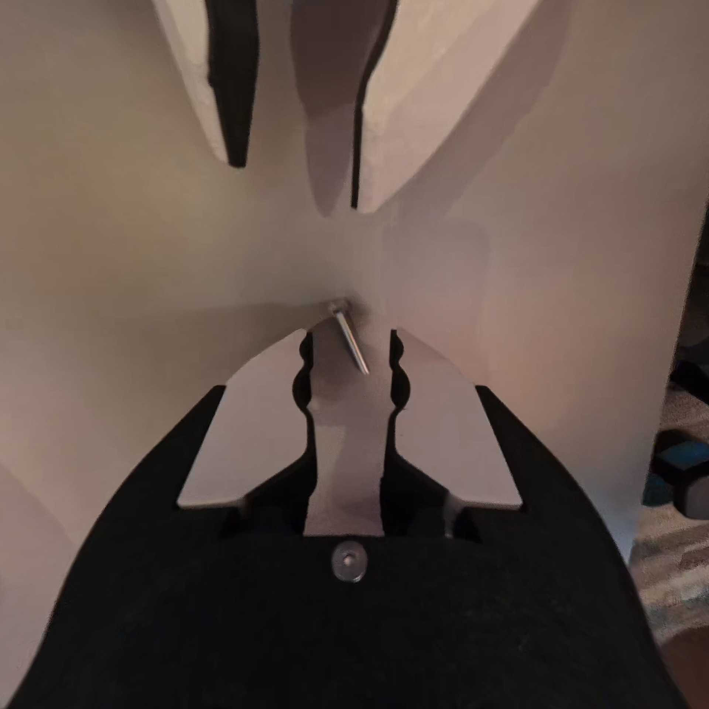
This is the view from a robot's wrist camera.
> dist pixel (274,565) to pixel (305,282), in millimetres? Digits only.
127
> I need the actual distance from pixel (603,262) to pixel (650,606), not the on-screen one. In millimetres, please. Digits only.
2956
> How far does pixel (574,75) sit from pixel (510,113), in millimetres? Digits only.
31
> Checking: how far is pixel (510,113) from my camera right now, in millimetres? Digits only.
136
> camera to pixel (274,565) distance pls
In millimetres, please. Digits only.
48
